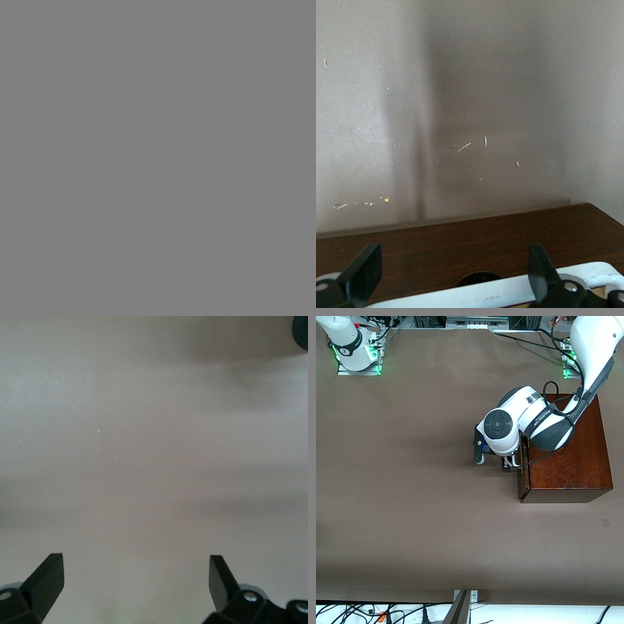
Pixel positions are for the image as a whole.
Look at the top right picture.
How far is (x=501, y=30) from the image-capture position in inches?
9.69

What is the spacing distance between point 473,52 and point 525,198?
176mm

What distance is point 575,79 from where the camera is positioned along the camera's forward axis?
0.275 metres

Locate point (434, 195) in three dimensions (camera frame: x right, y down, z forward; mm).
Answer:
(-39, 46, 276)

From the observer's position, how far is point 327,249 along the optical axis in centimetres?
23.5

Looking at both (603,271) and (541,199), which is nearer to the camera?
(603,271)

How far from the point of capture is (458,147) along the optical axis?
268 millimetres

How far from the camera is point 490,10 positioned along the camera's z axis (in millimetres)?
240

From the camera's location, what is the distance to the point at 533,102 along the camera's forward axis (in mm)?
272

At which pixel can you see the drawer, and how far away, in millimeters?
(454, 254), 223 millimeters

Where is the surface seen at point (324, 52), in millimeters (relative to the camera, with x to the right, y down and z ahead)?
(-130, -90, 220)

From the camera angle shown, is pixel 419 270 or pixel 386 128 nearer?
pixel 419 270

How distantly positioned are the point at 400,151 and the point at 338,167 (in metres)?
0.062

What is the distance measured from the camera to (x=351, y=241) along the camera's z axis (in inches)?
9.74

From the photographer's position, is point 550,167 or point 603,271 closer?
point 603,271

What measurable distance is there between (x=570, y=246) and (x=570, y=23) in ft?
0.736

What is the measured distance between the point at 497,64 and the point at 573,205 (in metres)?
0.199

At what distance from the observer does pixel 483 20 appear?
0.241 meters
